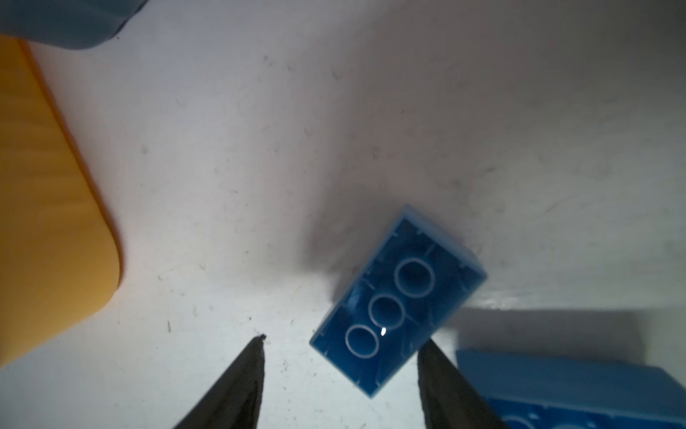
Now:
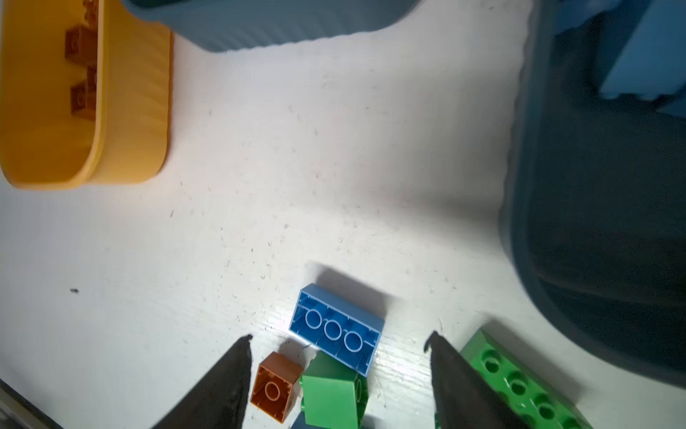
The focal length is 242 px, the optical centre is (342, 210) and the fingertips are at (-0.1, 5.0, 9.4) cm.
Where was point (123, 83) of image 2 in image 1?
out of view
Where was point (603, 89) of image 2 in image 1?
out of view
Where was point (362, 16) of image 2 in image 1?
out of view
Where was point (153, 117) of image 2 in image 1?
[64, 203]
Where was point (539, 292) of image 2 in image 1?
out of view
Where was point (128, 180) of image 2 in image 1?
[83, 314]
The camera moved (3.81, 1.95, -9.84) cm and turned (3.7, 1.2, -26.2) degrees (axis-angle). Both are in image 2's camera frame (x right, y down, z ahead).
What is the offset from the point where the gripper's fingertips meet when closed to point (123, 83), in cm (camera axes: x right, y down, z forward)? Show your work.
In image 1: out of view, so can't triangulate
Depth by eye ≈ 20.5 cm
Right of the camera ≈ -18.6 cm
Down from the camera ≈ -10.1 cm
Offset = (right, down, depth) − fingertips = (-18.6, -10.1, 20.5) − (-0.1, 5.0, 9.4) = (-18.5, -15.1, 11.1) cm
Between the fingers? no
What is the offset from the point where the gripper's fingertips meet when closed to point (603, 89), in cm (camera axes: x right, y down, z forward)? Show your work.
In image 1: out of view, so can't triangulate
Depth by eye ≈ 13.2 cm
Right of the camera ≈ 14.4 cm
Down from the camera ≈ -6.2 cm
Offset = (right, down, depth) − fingertips = (14.4, -6.2, 13.2) − (-0.1, 5.0, 9.4) = (14.5, -11.2, 3.8) cm
Between the fingers? no
